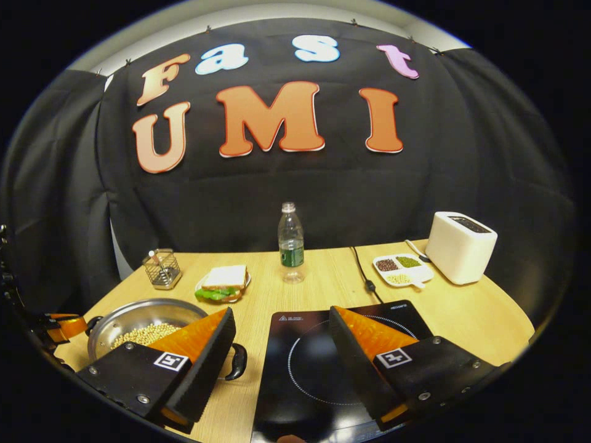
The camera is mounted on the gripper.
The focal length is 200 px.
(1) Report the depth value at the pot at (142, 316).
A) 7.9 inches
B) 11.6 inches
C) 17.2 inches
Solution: B
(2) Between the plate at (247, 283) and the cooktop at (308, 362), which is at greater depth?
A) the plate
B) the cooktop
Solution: A
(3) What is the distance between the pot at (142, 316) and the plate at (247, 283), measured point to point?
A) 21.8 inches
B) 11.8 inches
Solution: B
